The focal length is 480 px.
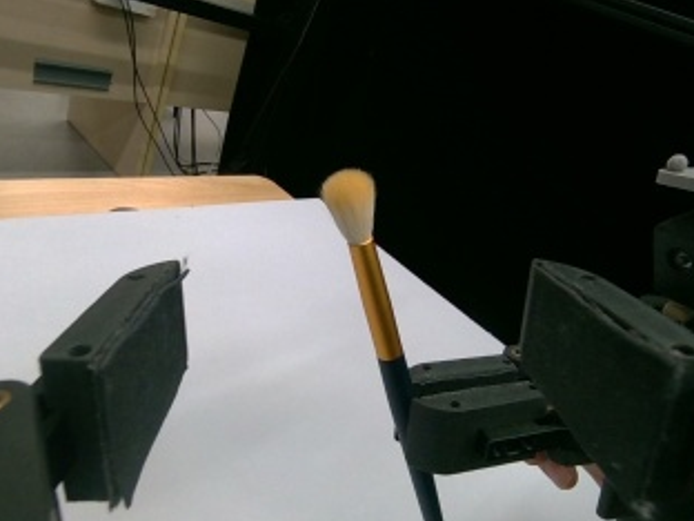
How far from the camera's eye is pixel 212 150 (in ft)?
6.451

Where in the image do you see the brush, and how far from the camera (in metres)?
[377,315], 0.132 metres

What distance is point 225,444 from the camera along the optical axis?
0.271 metres

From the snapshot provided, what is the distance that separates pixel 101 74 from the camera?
52.93 inches

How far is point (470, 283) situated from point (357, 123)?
538mm

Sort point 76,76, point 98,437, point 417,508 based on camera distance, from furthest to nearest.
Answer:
point 76,76
point 417,508
point 98,437

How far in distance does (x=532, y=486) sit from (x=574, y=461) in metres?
0.229

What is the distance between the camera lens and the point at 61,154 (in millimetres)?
1644

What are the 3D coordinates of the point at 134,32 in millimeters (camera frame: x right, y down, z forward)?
(-611, -656, 1336)

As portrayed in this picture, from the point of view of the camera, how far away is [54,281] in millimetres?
319

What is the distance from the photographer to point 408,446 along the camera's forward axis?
14.4 centimetres

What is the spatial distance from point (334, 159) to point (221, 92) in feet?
1.835

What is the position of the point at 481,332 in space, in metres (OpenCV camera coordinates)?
(0.135, 0.073, 0.502)

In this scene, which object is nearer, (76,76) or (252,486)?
(252,486)

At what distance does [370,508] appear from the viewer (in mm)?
277

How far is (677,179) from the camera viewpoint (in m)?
0.165

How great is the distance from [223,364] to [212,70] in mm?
1501

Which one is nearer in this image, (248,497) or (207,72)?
(248,497)
